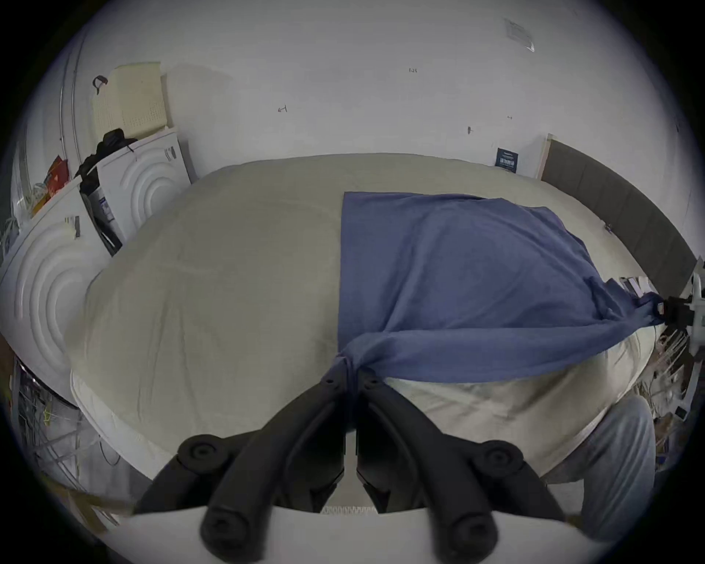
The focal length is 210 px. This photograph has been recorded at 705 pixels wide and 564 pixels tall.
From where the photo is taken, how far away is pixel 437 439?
0.173ft

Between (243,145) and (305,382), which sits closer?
(305,382)

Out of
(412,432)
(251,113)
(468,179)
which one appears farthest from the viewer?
(251,113)

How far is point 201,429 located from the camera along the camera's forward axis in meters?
0.137

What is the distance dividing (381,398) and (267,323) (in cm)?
18.5

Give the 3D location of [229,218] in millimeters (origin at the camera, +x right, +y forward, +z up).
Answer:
(-290, 419, 150)

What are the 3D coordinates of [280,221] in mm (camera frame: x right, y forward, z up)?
(-145, 388, 123)

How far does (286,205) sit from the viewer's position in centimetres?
44.0

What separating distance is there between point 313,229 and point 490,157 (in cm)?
120.8

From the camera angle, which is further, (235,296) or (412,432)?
(235,296)

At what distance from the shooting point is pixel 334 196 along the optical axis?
463 millimetres

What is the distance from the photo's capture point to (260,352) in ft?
0.662

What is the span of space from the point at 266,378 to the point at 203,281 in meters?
0.202

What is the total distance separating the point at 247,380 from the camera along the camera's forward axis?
0.179m

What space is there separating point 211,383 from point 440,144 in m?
1.263

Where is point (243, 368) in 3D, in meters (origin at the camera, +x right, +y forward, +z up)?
(-0.115, 0.188, -0.090)

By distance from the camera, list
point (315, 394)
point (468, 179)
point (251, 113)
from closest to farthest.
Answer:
point (315, 394) → point (468, 179) → point (251, 113)

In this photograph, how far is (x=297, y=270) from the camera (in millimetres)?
285

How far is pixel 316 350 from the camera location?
20.5 cm

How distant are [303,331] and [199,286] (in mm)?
196

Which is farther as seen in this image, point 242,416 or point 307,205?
point 307,205

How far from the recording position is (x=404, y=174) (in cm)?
59.2

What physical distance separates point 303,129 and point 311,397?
1137 millimetres
